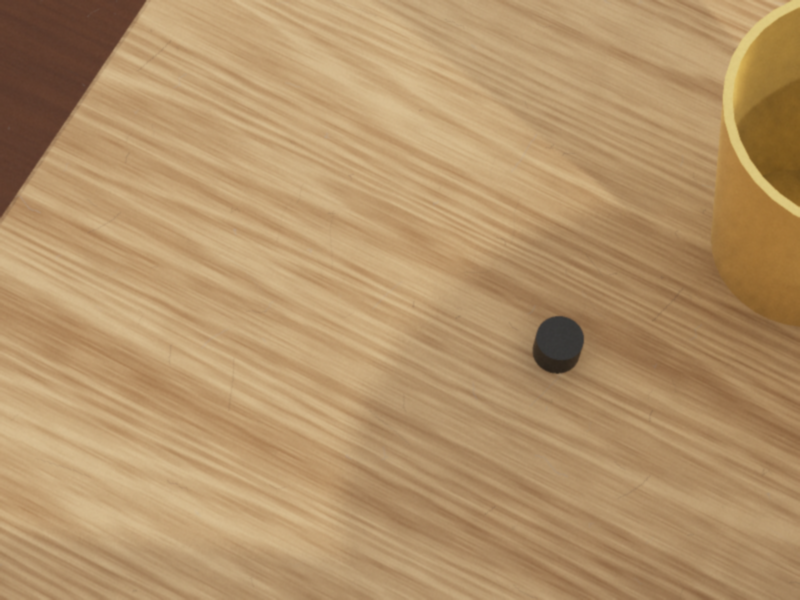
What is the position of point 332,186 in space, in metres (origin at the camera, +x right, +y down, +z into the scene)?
(-0.023, -0.039, 0.816)

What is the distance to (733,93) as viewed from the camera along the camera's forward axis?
0.740 meters

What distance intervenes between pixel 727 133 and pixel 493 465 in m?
0.135

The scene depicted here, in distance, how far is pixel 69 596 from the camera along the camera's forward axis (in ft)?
2.461

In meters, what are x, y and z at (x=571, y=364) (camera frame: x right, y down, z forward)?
(0.056, 0.021, 0.788)

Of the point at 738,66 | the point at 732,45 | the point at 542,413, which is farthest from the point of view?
the point at 732,45

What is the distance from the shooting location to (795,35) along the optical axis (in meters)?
0.759

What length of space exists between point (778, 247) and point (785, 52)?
0.066 m

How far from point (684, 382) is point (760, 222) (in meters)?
0.076

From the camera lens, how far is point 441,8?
0.849 m

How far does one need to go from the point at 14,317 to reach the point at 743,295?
9.54 inches

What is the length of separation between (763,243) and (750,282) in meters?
0.037

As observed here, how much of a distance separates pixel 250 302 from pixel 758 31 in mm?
189

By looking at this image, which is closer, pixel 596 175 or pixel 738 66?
pixel 738 66

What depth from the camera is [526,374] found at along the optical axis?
791 mm

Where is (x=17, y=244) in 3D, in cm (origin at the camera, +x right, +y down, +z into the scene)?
(-12.8, -1.9, 80.0)

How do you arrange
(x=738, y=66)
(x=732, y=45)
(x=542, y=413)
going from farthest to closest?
(x=732, y=45) > (x=542, y=413) > (x=738, y=66)

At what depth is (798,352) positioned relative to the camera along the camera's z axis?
800 millimetres

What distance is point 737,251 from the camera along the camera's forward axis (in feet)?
2.546

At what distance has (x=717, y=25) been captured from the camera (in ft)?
2.797

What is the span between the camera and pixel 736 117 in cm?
76.7

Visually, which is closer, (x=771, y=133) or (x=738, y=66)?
(x=738, y=66)
